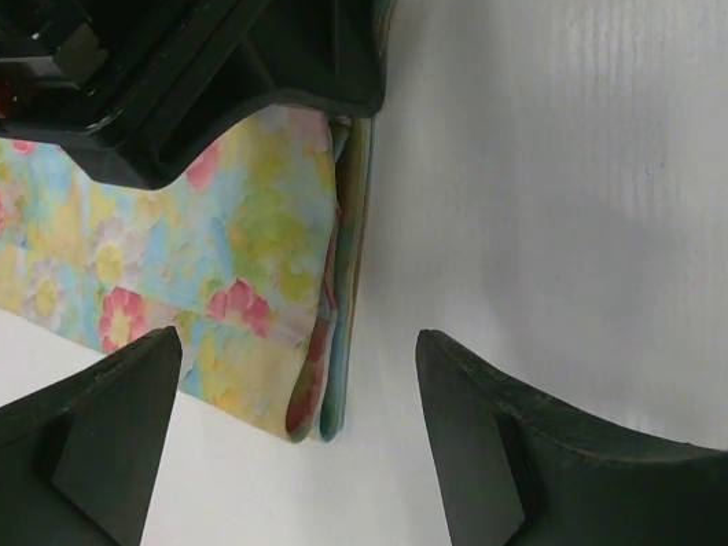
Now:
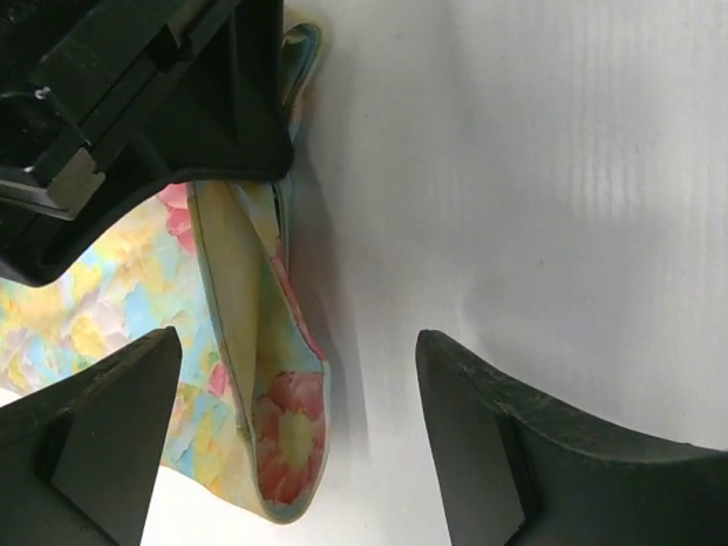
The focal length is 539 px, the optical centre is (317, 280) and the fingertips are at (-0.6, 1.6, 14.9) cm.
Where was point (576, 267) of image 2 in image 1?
[596, 275]
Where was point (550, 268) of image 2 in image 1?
[571, 275]
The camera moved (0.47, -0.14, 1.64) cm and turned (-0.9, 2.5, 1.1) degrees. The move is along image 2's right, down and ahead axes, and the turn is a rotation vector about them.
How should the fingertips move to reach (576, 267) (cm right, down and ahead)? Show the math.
In image 1: (596, 275)
Lens distortion: small
Corrected for the turn = (596, 275) rotated by (0.9, -2.5, -1.1) degrees = (567, 262)
Parallax in x = 567 - 576 = -9 px, too small to triangulate
Depth by eye ~ 14.7 cm
Right of the camera = (x - centre x) * depth / focal length = (576 - 317) * 14.7 / 539 = 7.1 cm
Down from the camera = (y - centre y) * depth / focal length = (267 - 280) * 14.7 / 539 = -0.4 cm
From the fingertips = (right, down, depth) - fingertips = (7.1, -0.4, 14.7) - (-0.6, 1.6, 14.9) = (7.7, -2.0, -0.2) cm
Between the fingers? no
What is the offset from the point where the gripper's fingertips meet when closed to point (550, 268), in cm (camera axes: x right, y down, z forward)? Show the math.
In image 1: (571, 275)
Lens distortion: small
Corrected for the turn = (571, 275) rotated by (0.9, -2.5, -1.1) degrees = (543, 262)
Parallax in x = 543 - 550 = -7 px, too small to triangulate
Depth by eye ~ 15.1 cm
Right of the camera = (x - centre x) * depth / focal length = (550 - 317) * 15.1 / 539 = 6.5 cm
Down from the camera = (y - centre y) * depth / focal length = (268 - 280) * 15.1 / 539 = -0.3 cm
From the fingertips = (right, down, depth) - fingertips = (6.5, -0.3, 15.1) - (-0.6, 1.6, 14.9) = (7.1, -1.9, 0.2) cm
Between the fingers? no
